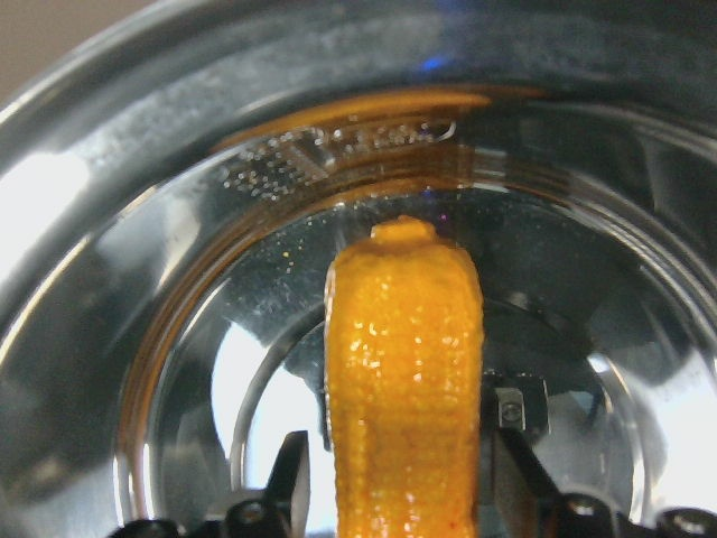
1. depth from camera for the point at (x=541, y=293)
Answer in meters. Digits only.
0.164
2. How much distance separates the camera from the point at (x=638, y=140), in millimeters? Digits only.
101
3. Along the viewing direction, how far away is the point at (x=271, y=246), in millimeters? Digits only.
163
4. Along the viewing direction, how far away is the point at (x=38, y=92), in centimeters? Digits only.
8.2
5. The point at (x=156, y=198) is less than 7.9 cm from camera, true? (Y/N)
N
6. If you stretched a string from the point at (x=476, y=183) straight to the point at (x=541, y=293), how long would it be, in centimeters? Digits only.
4.2
